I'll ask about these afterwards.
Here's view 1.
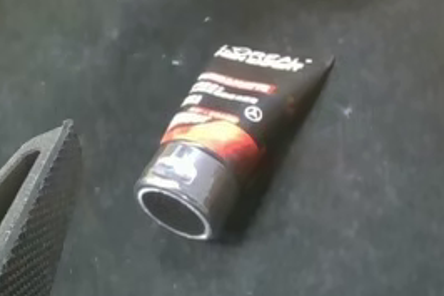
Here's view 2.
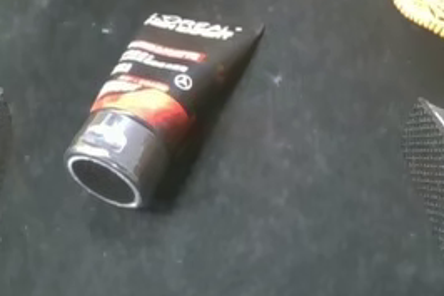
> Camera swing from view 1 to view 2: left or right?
Right.
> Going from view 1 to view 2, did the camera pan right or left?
Right.
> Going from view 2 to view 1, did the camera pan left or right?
Left.
